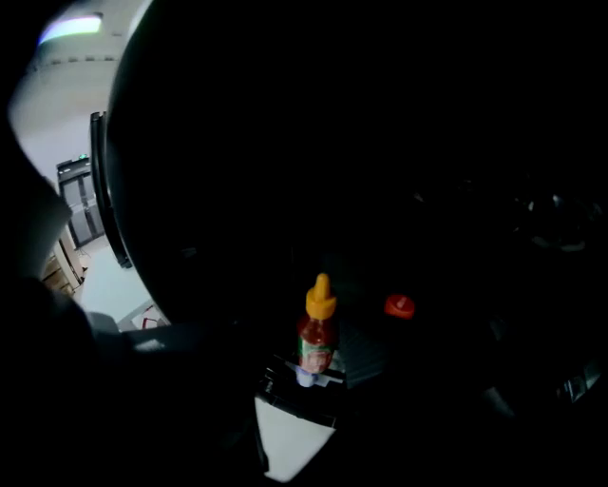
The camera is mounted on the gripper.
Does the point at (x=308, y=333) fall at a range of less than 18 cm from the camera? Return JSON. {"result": true}
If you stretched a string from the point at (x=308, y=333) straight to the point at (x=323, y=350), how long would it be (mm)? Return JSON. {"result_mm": 31}
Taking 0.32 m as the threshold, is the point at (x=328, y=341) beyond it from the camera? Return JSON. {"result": false}
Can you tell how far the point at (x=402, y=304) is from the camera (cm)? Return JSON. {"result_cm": 11.0}
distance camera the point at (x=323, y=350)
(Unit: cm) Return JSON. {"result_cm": 14.0}
